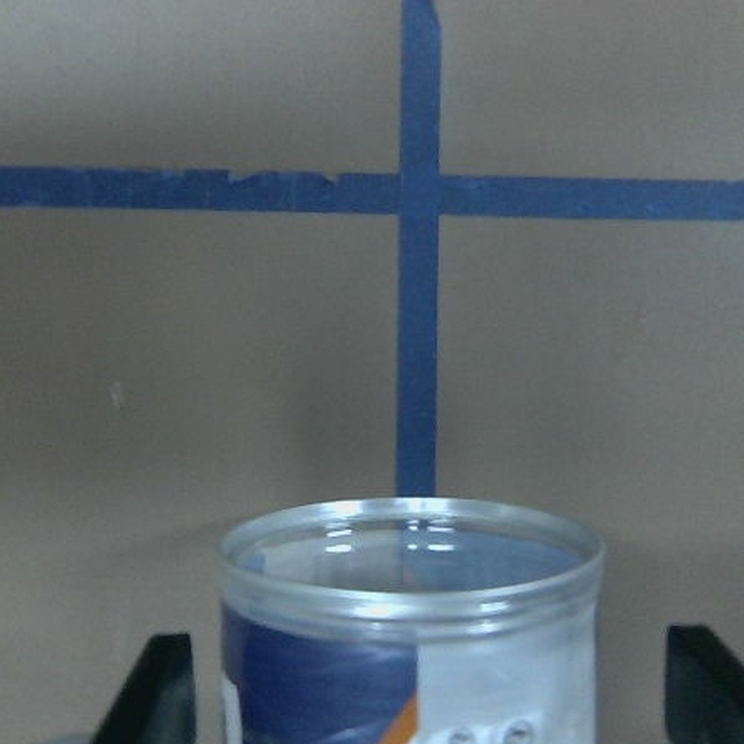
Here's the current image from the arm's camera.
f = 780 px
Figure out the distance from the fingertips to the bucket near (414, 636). ~4.1cm
